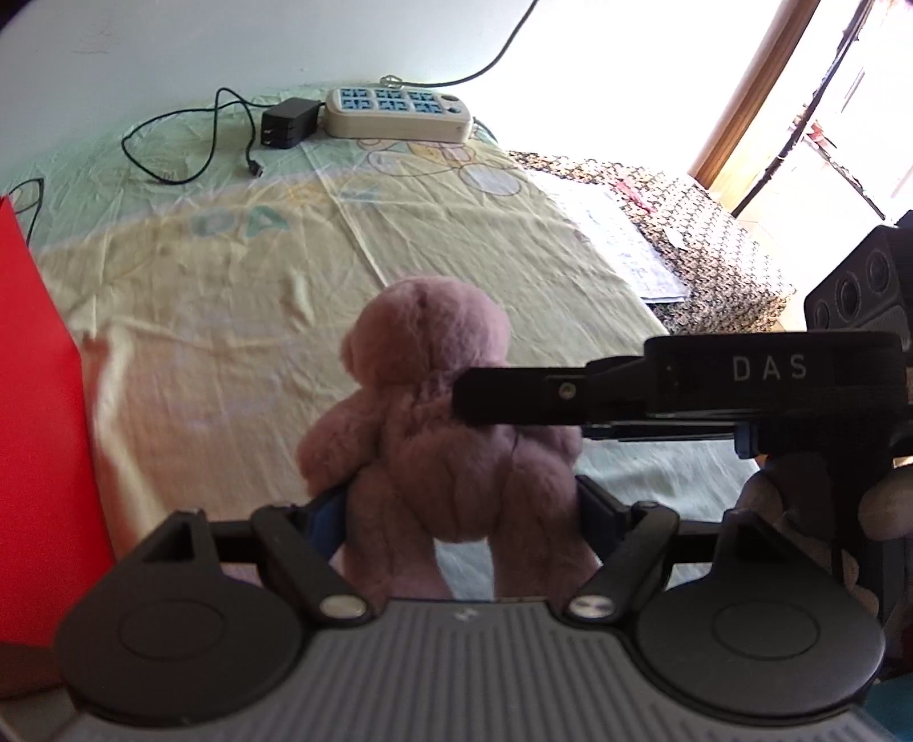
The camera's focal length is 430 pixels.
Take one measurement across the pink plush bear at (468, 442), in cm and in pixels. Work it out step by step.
True size: about 8.8 cm
Opposite edges: (299, 463), (578, 430)
Size in the image = sqrt((578 - 299)^2 + (463 - 430)^2) = 281 px
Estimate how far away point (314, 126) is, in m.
0.384
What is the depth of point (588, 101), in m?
0.703
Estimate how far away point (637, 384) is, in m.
0.101
